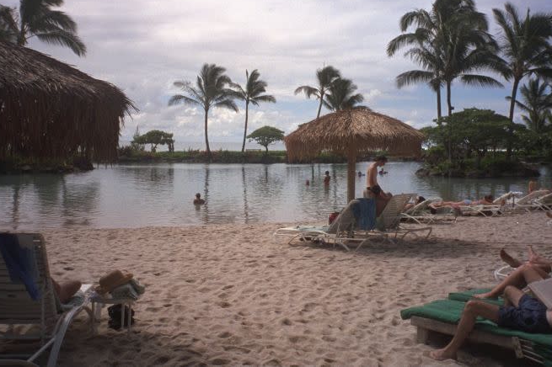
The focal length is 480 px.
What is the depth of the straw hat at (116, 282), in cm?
328.9
